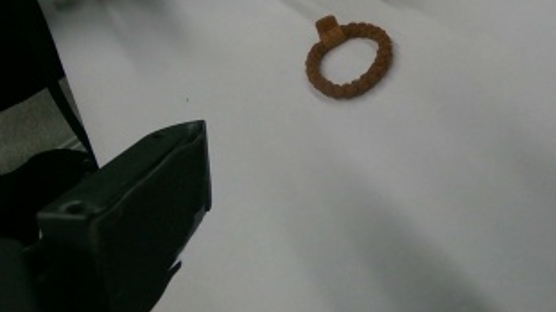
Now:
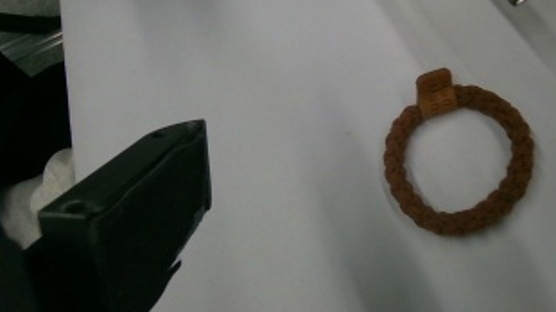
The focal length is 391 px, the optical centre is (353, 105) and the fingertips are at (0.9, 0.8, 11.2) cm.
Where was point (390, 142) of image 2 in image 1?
[308, 63]
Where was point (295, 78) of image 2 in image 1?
[243, 55]
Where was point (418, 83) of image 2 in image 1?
[317, 26]
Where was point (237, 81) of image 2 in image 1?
[206, 69]
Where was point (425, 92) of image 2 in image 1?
[323, 31]
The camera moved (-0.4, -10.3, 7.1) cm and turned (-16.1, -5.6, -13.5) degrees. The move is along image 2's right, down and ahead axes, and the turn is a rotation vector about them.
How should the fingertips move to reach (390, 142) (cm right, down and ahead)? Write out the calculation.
Same point in image 1: (308, 63)
Lens distortion: small
With the camera's turn undone = (308, 63) rotated by (16.1, 5.6, 13.5) degrees = (370, -59)
Shift in y = -59 − 142 = -201 px
Pixels from centre = -59 − 105 = -164 px
Depth = (focal length × move down − pixels from centre × move ahead) / shift = (391 × (-10.3) − (-164) × 7.1) / (-201) = (-4027.3 − (-1164.4)) / (-201) = -2862.9 / (-201) = 14.2 cm
Right of the camera = (x − centre x) × depth / focal length = (390 − 353) × 14.2 / 391 = 1.3 cm
Down from the camera = (y − centre y) × depth / focal length = (142 − 105) × 14.2 / 391 = 1.3 cm
From the fingertips = (right, down, depth) − fingertips = (1.3, 1.3, 14.2) − (0.9, 0.8, 11.2) = (0.4, 0.5, 3.0) cm
Would closing now pinch that exact spot? no
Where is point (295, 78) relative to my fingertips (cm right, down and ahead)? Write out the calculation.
Same point in image 1: (243, 55)
Lens distortion: small
With the camera's turn undone = (243, 55) rotated by (16.1, 5.6, 13.5) degrees = (304, -83)
Shift in y = -83 − 78 = -161 px
Pixels from centre = -83 − 105 = -188 px
Depth = (focal length × move down − pixels from centre × move ahead) / shift = (391 × (-10.3) − (-188) × 7.1) / (-161) = (-4027.3 − (-1334.8)) / (-161) = -2692.5 / (-161) = 16.7 cm
Right of the camera = (x − centre x) × depth / focal length = (295 − 353) × 16.7 / 391 = -2.5 cm
Down from the camera = (y − centre y) × depth / focal length = (78 − 105) × 16.7 / 391 = -1.2 cm
From the fingertips = (right, down, depth) − fingertips = (-2.5, -1.2, 16.7) − (0.9, 0.8, 11.2) = (-3.4, -2.0, 5.5) cm
Would closing now pinch that exact spot? no
